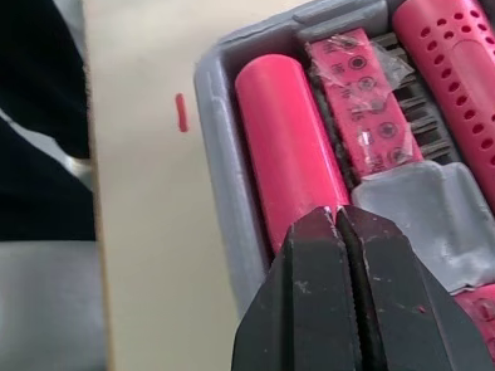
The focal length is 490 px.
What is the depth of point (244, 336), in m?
0.062
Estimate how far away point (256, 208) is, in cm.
11.8
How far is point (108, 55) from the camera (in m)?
0.168
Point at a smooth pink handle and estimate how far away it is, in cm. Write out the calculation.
Location: (289, 150)
Opposite edges: (250, 159), (327, 139)
Span in pixels = sqrt((327 - 250)^2 + (159 - 139)^2) = 80 px
Actual span ≈ 1.9 cm
Depth = focal length * actual span / span in pixels = 490 * 1.9 / 80 = 11.6 cm
